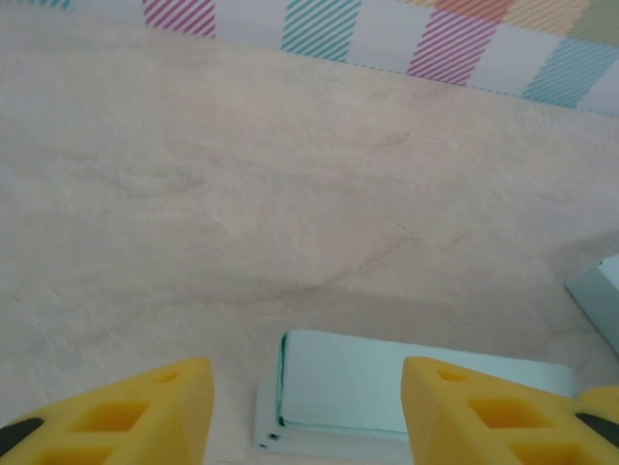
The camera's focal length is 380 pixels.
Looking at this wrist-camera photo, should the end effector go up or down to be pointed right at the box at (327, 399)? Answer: Down.
